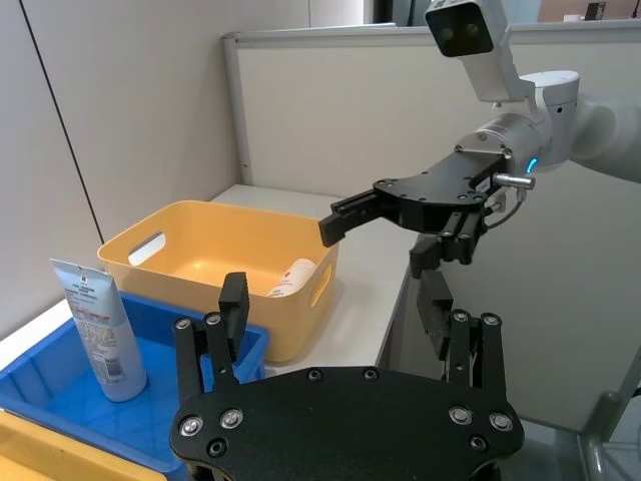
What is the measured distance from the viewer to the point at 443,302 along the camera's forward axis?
164 mm

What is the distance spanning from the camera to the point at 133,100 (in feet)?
2.114

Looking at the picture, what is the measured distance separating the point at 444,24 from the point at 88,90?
0.514 meters

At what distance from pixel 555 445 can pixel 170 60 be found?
1.367 metres

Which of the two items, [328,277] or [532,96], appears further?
[328,277]

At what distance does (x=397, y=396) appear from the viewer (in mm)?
119

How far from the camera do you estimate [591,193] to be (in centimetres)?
77.4

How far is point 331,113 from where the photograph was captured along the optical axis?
2.836 ft

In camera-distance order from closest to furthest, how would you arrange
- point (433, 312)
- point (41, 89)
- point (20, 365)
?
1. point (433, 312)
2. point (20, 365)
3. point (41, 89)

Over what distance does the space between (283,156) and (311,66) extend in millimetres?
217

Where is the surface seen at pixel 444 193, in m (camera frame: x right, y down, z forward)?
(0.082, -0.031, 0.260)

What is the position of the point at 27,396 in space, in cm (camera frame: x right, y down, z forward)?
(-30.9, 16.4, 41.2)

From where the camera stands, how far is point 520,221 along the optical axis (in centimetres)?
84.7

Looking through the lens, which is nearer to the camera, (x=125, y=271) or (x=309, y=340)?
(x=125, y=271)

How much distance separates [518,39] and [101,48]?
0.686 metres

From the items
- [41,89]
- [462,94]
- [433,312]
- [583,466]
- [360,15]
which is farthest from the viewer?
[360,15]

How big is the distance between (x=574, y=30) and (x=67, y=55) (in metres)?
0.786

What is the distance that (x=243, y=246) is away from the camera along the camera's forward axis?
0.616 metres

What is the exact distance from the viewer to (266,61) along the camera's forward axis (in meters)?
0.852

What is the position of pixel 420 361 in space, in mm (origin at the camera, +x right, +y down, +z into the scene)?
(283, 338, 1106)

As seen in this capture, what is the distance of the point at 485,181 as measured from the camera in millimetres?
290

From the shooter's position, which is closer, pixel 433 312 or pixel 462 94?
pixel 433 312

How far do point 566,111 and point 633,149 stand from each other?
0.089 metres
